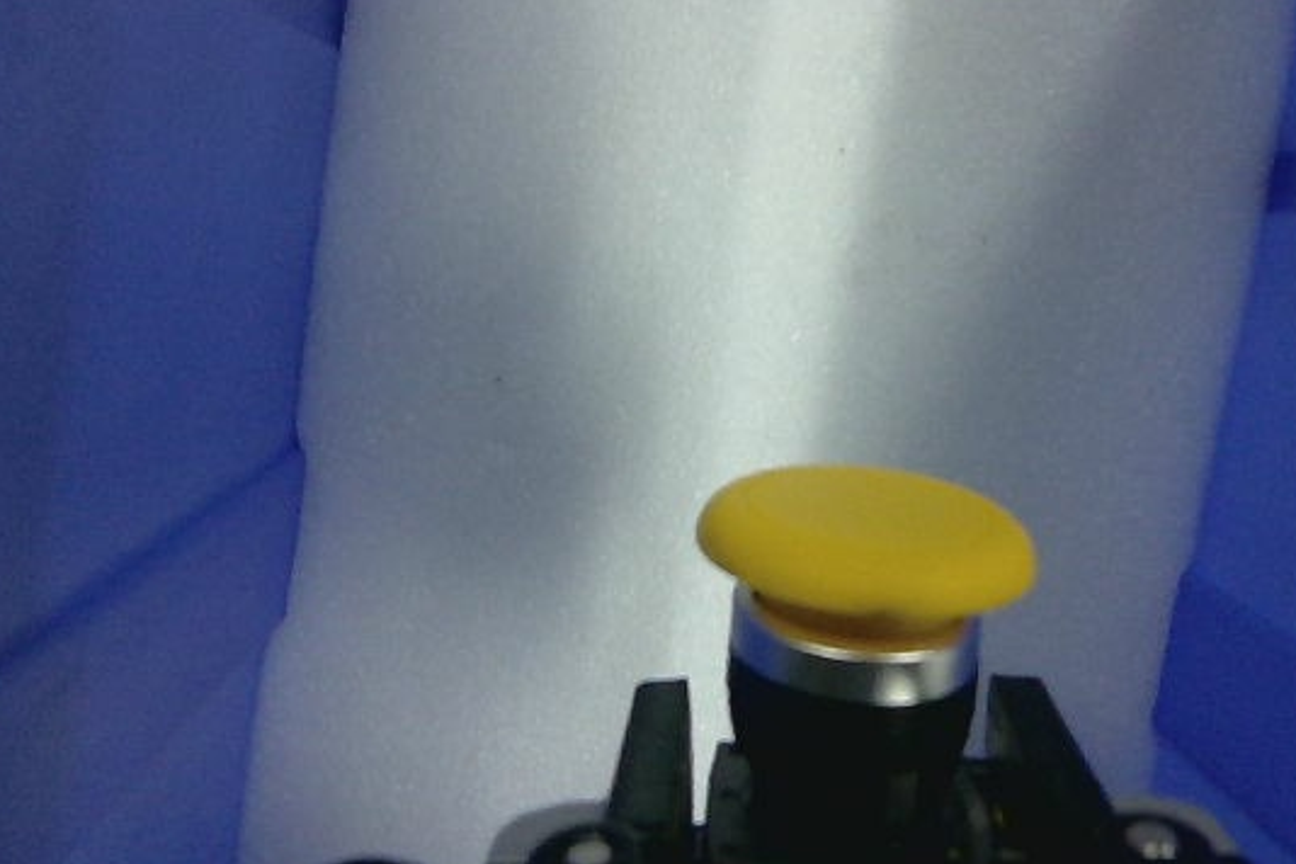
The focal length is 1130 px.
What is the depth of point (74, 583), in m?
0.13
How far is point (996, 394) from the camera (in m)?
0.22
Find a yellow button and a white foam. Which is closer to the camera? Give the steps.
Yellow button: pixel (855, 554), depth ≈ 13.3 cm
White foam: pixel (806, 112), depth ≈ 21.0 cm
Compare the depths: 13.3 < 21.0
Closer to the camera: yellow button
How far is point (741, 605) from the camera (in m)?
0.14
